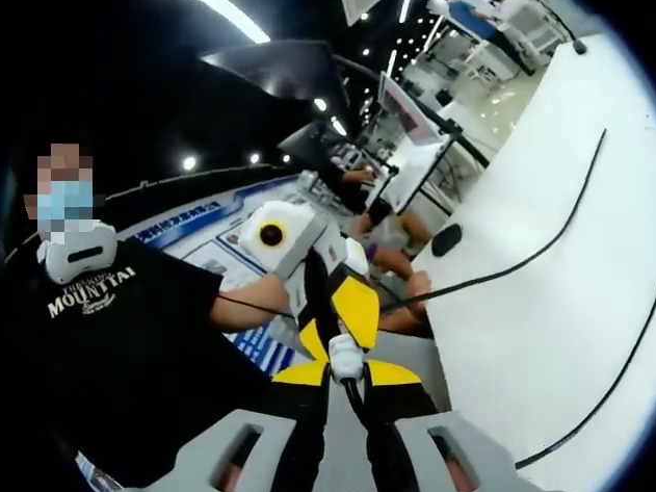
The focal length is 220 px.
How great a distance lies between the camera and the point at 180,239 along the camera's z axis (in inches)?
66.46

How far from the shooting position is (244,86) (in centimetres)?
196.5

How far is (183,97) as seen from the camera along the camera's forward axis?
1.401 m

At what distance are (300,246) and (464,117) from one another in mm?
2569

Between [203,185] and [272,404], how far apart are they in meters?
2.898

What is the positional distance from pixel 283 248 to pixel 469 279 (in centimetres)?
34.3

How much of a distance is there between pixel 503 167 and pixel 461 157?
1.696 meters

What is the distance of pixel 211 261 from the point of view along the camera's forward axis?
169.3 cm

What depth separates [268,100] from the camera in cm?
248.7

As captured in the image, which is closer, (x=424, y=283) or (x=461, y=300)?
(x=461, y=300)

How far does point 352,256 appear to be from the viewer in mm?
163

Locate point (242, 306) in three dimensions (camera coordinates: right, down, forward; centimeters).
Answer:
(-15.1, 10.5, 35.7)

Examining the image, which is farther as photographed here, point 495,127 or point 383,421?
point 495,127

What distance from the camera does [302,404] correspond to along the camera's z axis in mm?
65

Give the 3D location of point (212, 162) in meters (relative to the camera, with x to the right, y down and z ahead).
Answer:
(-1.472, -1.065, 2.378)

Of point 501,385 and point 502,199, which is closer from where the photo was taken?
point 501,385

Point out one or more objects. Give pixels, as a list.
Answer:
- ceiling lamps (233, 20)

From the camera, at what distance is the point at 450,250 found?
18.23 inches
